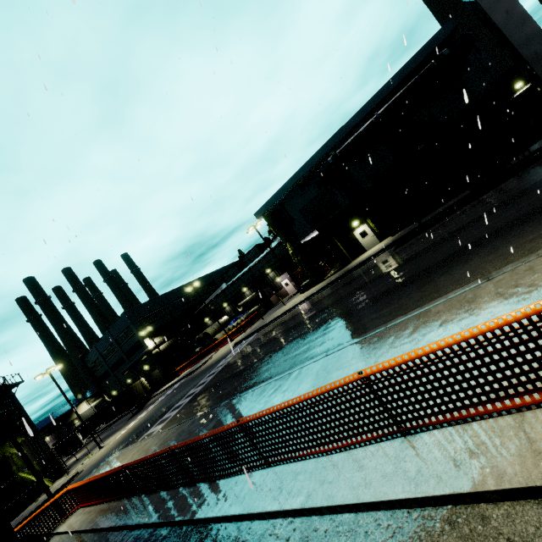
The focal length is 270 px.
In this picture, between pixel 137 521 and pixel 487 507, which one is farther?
pixel 137 521

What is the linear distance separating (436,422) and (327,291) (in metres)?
19.5

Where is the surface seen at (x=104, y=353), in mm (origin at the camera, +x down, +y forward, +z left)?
(17139, 56250, 34541)

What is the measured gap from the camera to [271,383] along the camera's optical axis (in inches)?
406

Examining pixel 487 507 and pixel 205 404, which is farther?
pixel 205 404

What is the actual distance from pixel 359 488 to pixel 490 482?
164 cm

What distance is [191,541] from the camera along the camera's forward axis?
5352 millimetres

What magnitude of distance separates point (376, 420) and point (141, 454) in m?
14.5

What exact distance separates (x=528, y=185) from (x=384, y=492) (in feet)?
49.3

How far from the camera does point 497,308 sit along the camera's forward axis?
5273 mm

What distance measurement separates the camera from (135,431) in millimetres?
24500

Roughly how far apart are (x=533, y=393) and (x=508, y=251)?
6.22 metres

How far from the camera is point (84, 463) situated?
2689 centimetres

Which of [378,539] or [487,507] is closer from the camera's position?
[487,507]

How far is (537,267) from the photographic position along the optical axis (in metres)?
5.63

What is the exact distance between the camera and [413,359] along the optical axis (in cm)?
363

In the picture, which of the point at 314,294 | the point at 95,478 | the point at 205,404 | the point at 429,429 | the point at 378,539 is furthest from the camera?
the point at 314,294

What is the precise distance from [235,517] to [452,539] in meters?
3.83

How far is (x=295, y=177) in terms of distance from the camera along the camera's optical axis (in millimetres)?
27328

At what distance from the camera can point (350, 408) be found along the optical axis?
4352 millimetres

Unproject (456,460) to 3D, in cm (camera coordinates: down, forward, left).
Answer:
(225, 322, -221)

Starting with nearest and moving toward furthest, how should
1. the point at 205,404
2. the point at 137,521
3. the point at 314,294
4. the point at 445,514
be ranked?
the point at 445,514
the point at 137,521
the point at 205,404
the point at 314,294

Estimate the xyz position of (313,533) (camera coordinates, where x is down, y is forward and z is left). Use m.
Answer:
(3.66, 3.78, -0.60)
